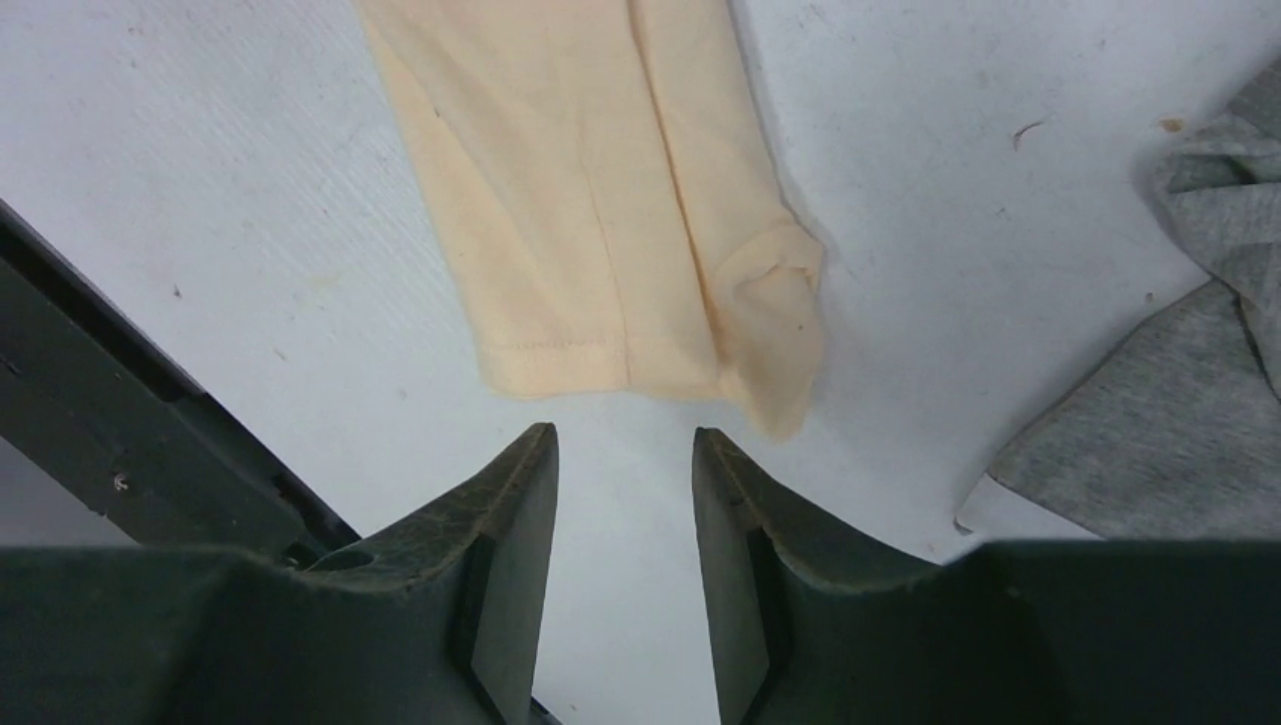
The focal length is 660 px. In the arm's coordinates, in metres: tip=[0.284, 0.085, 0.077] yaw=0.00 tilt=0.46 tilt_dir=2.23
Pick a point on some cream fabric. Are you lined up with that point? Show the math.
Cream fabric: at (633, 257)
Spot straight below the gripper: (686, 321)
Error right in the image ≈ -0.018 m
Error up in the image ≈ 0.018 m
Image right, in the arm's axes = (cos(yaw), sin(yaw)) = (cos(0.00), sin(0.00)) = (1.000, 0.000)
Image up, in the arm's axes = (-sin(yaw), cos(yaw)) = (0.000, 1.000)
Move = error right × image right + error up × image up = -0.018 × (1.000, 0.000) + 0.018 × (0.000, 1.000) = (-0.018, 0.018) m
Goal = tip + move = (0.284, 0.085) + (-0.018, 0.018) = (0.266, 0.103) m
Distance to move = √((-0.018)² + 0.018²) = 0.025 m
Lined up (within 0.02 m)? 0.025 ≥ 0.02, so no
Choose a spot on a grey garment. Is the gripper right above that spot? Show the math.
Grey garment: at (1145, 459)
Spot straight below the gripper: (686, 321)
Error right in the image ≈ 0.130 m
Error up in the image ≈ -0.021 m
Image right, in the arm's axes = (cos(yaw), sin(yaw)) = (cos(0.00), sin(0.00)) = (1.000, 0.000)
Image up, in the arm's axes = (-sin(yaw), cos(yaw)) = (0.000, 1.000)
Move = error right × image right + error up × image up = 0.130 × (1.000, 0.000) + (-0.021) × (0.000, 1.000) = (0.130, -0.021) m
Goal = tip + move = (0.284, 0.085) + (0.130, -0.021) = (0.414, 0.064) m
Distance to move = √(0.130² + (-0.021)²) = 0.132 m
Lined up (within 0.02 m)? 0.132 ≥ 0.02, so no
